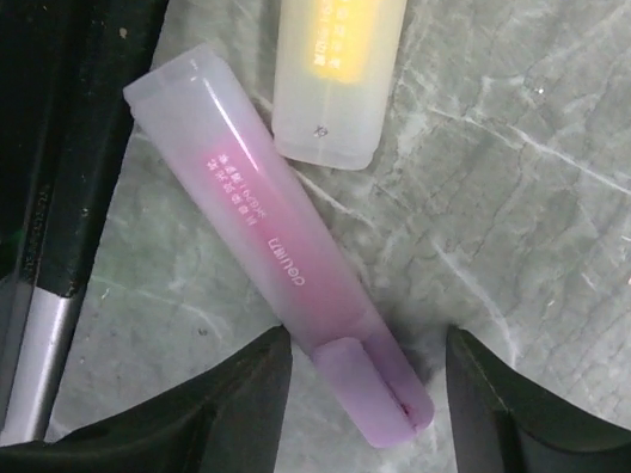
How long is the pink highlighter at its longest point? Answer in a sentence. The estimated length of the pink highlighter is 113 millimeters.
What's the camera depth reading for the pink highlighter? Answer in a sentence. The pink highlighter has a depth from the camera of 122 millimeters.
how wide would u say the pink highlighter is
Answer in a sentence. To grasp the pink highlighter, the gripper must open about 22 millimeters.
